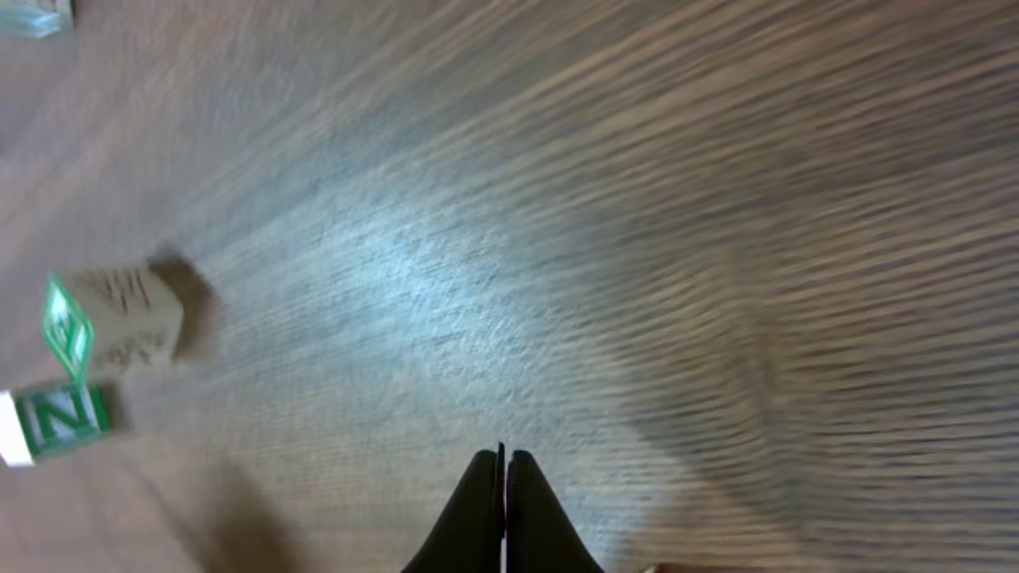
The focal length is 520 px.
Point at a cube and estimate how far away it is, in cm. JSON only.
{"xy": [112, 309], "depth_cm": 17.1}
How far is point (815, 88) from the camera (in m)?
0.087
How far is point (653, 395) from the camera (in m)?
0.109
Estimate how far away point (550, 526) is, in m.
0.065
